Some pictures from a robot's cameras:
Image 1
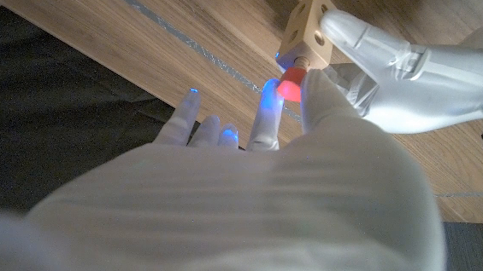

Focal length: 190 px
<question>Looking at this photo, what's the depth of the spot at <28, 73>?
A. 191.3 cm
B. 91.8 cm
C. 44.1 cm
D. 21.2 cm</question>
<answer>C</answer>
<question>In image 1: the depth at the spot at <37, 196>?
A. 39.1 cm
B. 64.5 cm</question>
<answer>A</answer>
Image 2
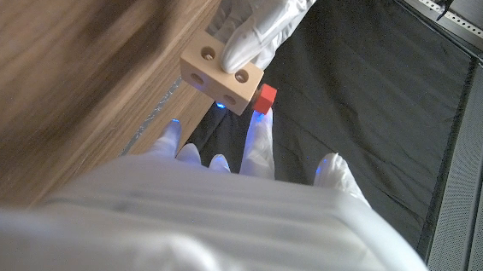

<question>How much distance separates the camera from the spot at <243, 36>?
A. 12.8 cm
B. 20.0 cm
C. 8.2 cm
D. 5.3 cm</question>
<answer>A</answer>
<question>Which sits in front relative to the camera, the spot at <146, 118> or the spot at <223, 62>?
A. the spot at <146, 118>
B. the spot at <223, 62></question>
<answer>B</answer>
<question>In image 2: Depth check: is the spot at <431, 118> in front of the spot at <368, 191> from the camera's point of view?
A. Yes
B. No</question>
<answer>B</answer>
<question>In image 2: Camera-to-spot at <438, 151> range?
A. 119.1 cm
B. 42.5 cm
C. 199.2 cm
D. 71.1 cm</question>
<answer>D</answer>
